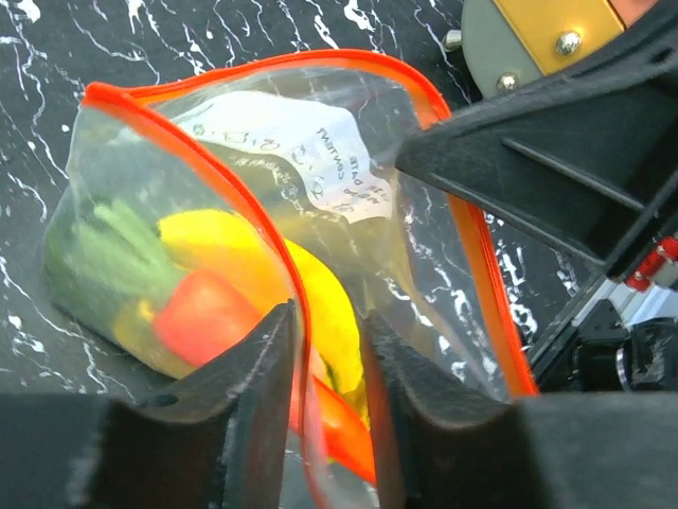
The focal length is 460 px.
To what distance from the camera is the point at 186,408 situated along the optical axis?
2.71 inches

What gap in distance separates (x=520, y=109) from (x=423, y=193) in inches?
1.89

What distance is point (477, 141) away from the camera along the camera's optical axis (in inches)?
6.09

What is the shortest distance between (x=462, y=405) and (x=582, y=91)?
0.372ft

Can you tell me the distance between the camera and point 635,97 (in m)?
0.141

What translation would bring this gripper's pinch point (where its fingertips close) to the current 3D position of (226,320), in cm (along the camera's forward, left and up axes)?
(7.9, 5.2, -1.3)

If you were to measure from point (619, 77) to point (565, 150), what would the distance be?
0.083ft

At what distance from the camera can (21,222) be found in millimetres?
316

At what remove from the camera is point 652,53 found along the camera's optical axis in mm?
136

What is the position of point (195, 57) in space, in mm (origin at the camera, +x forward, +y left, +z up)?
(404, 127, 174)

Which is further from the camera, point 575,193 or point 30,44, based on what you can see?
point 30,44

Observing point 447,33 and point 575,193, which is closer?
point 575,193

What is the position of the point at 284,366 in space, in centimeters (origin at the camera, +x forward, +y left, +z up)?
(12.0, 1.4, -2.9)

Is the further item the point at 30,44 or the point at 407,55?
the point at 407,55

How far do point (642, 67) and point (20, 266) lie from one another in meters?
0.360

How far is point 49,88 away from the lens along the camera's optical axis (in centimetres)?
34.4

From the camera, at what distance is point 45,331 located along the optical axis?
1.008 ft

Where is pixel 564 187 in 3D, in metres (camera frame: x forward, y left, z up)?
(0.157, -0.077, 0.023)

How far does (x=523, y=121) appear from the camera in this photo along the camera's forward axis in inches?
5.90

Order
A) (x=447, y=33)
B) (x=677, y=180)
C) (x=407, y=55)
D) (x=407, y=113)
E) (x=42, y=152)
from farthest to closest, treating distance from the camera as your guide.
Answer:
(x=447, y=33) > (x=407, y=55) > (x=42, y=152) > (x=407, y=113) > (x=677, y=180)

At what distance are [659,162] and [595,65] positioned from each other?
0.124ft

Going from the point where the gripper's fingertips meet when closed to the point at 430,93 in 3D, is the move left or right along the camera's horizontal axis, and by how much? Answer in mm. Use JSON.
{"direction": "right", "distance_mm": 36}

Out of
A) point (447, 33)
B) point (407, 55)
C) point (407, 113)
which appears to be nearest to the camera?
point (407, 113)

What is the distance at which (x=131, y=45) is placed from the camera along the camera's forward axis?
380 millimetres

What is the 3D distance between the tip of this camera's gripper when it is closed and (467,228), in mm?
69

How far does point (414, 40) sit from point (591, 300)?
383mm

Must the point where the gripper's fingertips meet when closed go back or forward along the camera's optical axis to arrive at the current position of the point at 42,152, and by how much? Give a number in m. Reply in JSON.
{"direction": "forward", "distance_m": 0.183}
